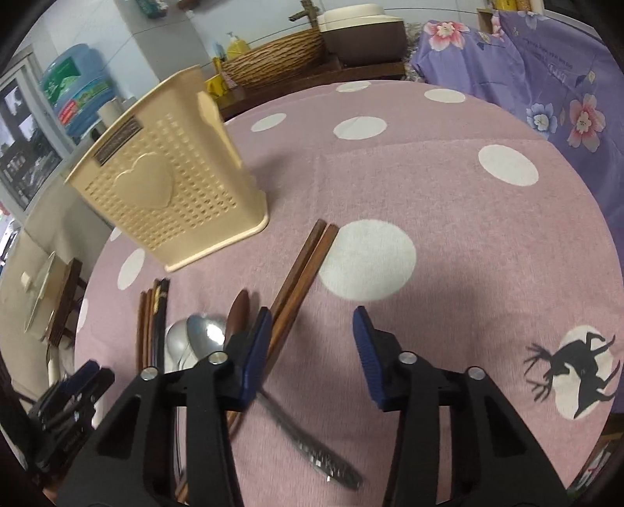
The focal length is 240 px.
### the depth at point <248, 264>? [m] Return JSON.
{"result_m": 0.200}

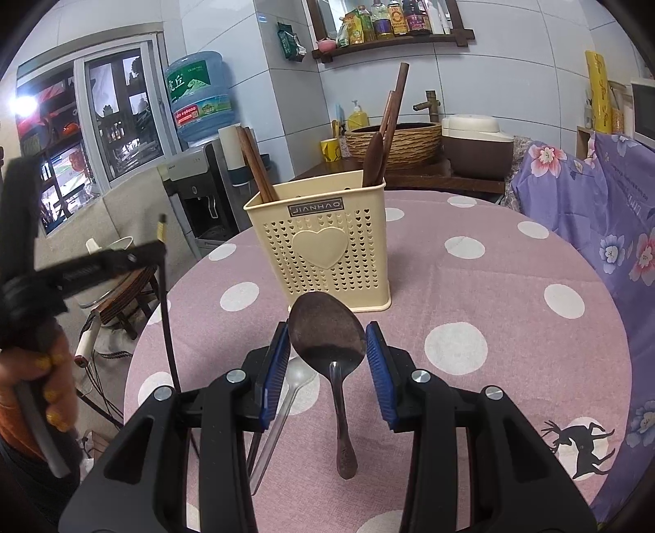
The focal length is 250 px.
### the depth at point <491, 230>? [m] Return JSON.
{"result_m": 0.392}

